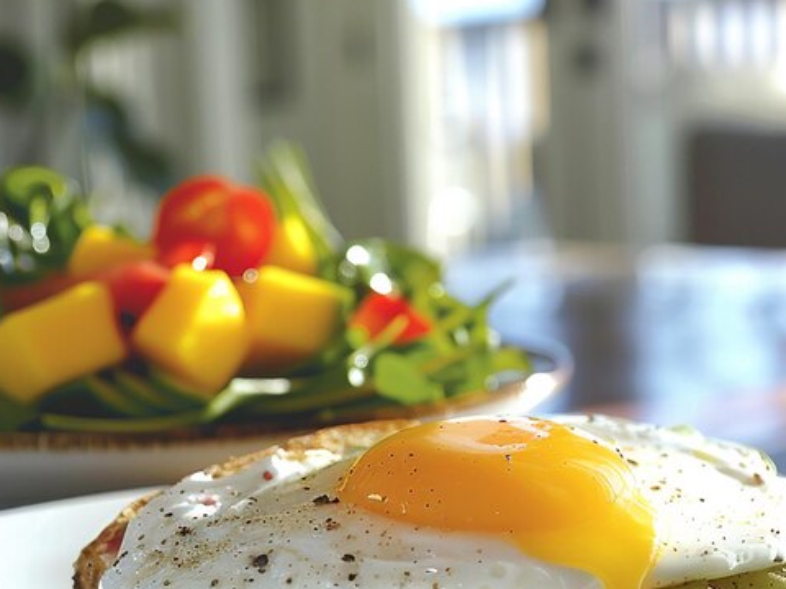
### Which is nearer to us in this shot, the fried egg or the cherry tomato at x=215, y=223?
1: the fried egg
2: the cherry tomato
1

### I'm curious how wide the cherry tomato at x=215, y=223 is.
1: 0.01 m
2: 0.03 m
2

### how far between the diced mango at x=49, y=342 and the cherry tomato at x=215, y=223
1: 0.08 m
2: 0.05 m
1

